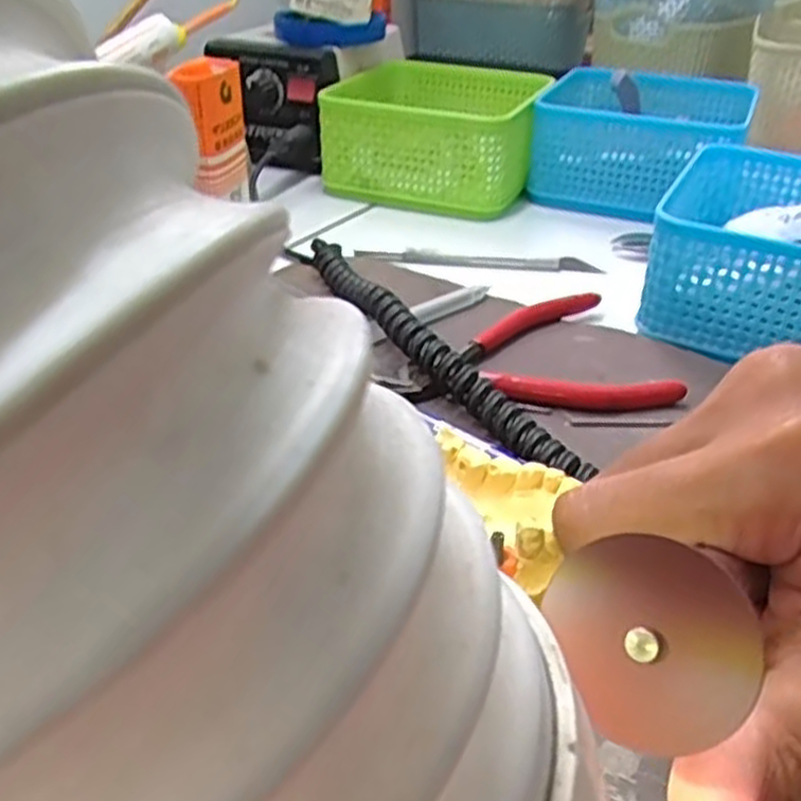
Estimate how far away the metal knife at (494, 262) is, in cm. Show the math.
Edge pixels: (353, 253), (596, 267)
Physical size across the view ≈ 13.7 cm
Apparent size = sqrt((596 - 353)^2 + (267 - 253)^2) = 243 px
Focal length ≈ 840 px
Distance = focal length * physical size / apparent size = 840 * 13.7 / 243 = 47.4 cm
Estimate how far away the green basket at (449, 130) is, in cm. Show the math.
Edge pixels: (319, 126), (530, 151)
Physical size across the view ≈ 14.6 cm
Apparent size = sqrt((530 - 319)^2 + (151 - 126)^2) = 212 px
Distance = focal length * physical size / apparent size = 840 * 14.6 / 212 = 57.8 cm
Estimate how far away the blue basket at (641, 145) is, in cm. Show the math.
Edge pixels: (531, 141), (745, 141)
Physical size across the view ≈ 14.4 cm
Apparent size = 745 - 531 = 214 px
Distance = focal length * physical size / apparent size = 840 * 14.4 / 214 = 56.5 cm
